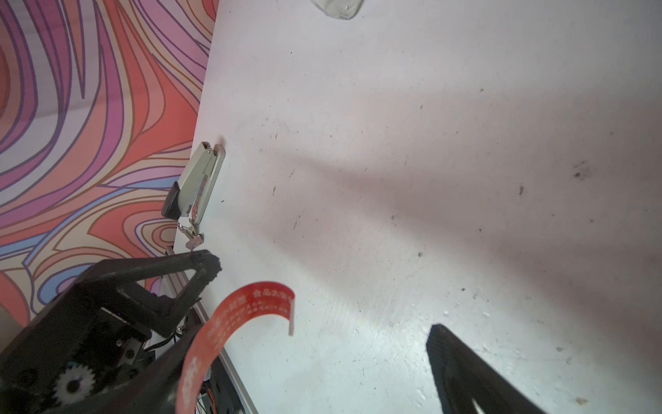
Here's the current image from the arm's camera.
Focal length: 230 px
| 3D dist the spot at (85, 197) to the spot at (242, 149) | 35 cm |
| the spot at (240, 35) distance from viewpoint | 39 cm |
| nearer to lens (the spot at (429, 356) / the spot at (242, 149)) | the spot at (429, 356) |
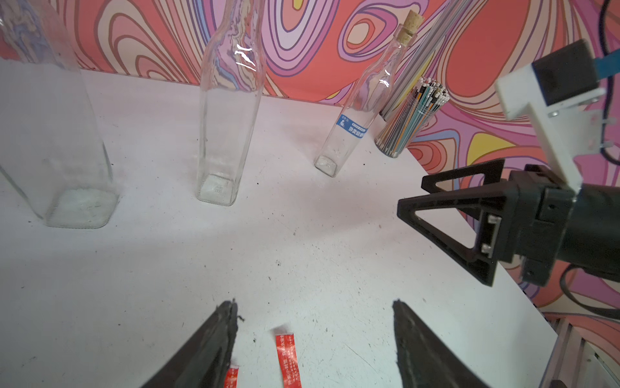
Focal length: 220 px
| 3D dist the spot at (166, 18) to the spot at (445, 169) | 78 cm |
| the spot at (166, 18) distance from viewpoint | 39 cm |
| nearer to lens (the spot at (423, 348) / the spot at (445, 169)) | the spot at (423, 348) |
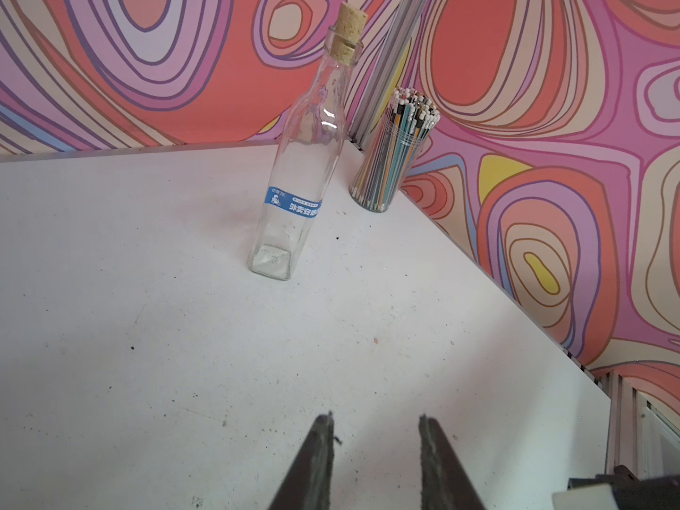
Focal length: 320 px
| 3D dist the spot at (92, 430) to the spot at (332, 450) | 26 cm |
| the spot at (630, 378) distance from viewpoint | 53 cm |
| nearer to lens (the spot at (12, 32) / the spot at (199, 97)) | the spot at (12, 32) |
